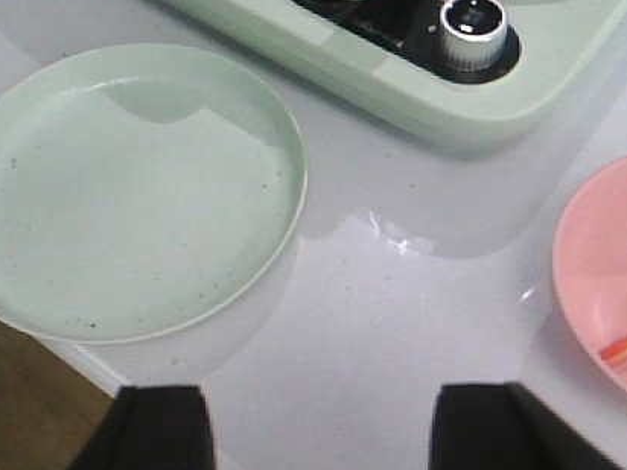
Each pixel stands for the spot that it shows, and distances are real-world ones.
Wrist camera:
measured distance the spot at pixel (582,444) to the spot at pixel (306,242): 0.295 m.
the spot at pixel (475,131) depth from viewpoint: 0.360 m.
the spot at pixel (286,239) depth estimate: 0.362 m.
the spot at pixel (306,242) depth estimate: 0.386 m.
measured depth of the spot at pixel (466,368): 0.353 m.
